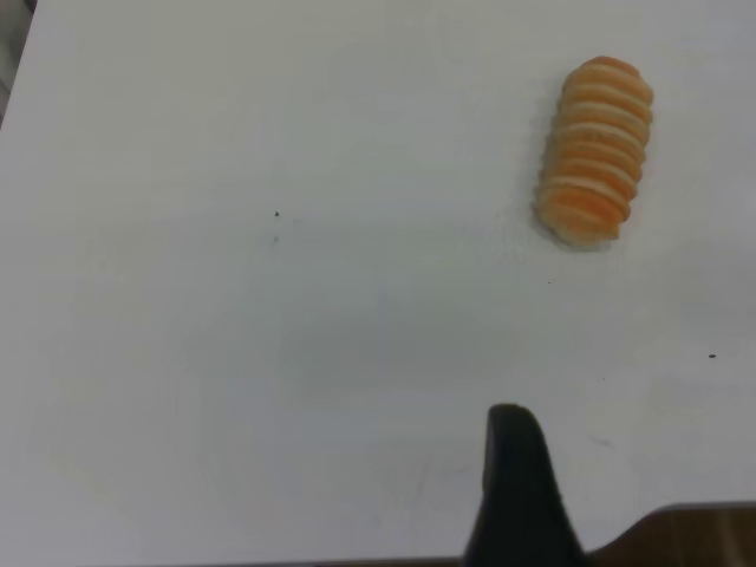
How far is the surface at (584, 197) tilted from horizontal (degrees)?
19
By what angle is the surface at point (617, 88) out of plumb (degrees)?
78
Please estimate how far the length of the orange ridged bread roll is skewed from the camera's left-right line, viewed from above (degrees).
73
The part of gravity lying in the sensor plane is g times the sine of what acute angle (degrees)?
27
